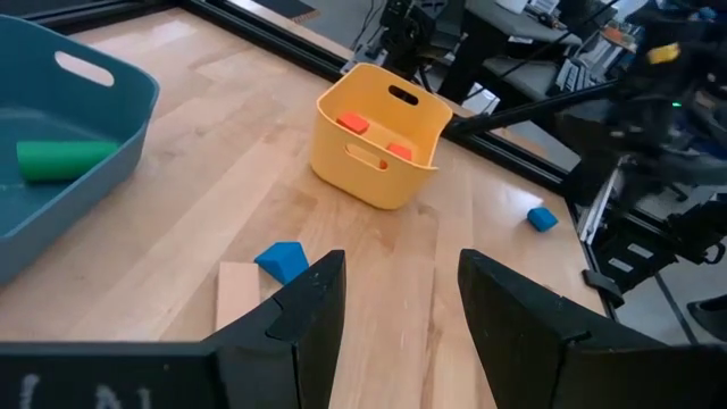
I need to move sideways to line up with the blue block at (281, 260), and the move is 78 mm to the left.
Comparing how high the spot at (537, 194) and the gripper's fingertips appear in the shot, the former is higher.
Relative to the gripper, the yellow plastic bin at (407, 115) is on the right.
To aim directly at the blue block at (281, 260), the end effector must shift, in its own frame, down.
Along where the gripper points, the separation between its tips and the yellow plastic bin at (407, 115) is 443 mm.
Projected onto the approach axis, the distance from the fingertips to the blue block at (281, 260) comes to 162 mm.
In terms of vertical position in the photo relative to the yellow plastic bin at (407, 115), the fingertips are further down.
